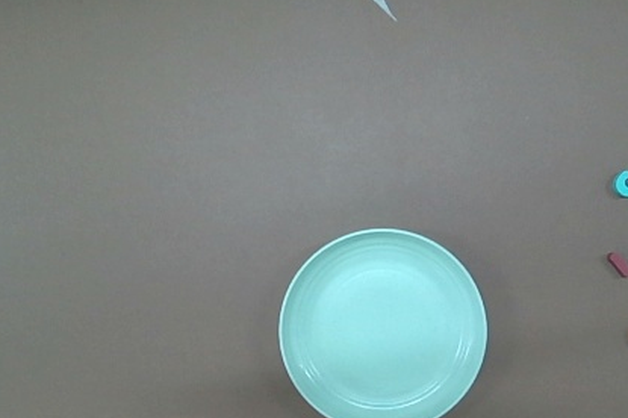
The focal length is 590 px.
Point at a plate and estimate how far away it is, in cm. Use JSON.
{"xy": [382, 320], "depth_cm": 57.6}
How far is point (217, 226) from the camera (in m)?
0.57
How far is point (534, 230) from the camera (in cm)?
57.2
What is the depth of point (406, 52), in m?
0.56
